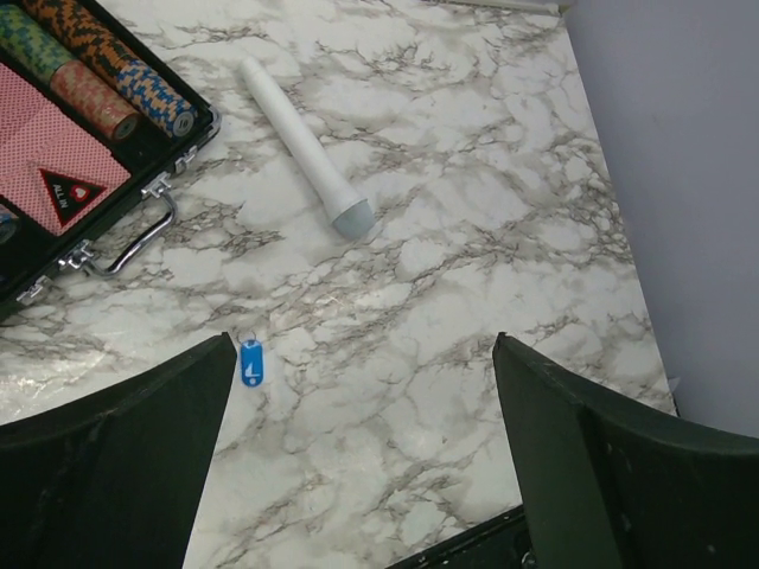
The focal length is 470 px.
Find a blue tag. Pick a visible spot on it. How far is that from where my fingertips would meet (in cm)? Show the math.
Where the fingertips would meet: at (362, 348), depth ≈ 14.9 cm
Blue tag: at (252, 350), depth ≈ 48.5 cm
Forward = object depth - fingertip depth = 48.5 - 14.9 = 33.6 cm
Right of the fingertips ≈ -13.0 cm
Down from the fingertips ≈ 4.4 cm
Distance = sqrt(forward^2 + right^2 + down^2) = sqrt(33.6^2 + (-13.0)^2 + 4.4^2) = 36.3 cm
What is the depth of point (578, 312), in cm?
68.3
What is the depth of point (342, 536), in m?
0.491
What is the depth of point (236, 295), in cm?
49.2
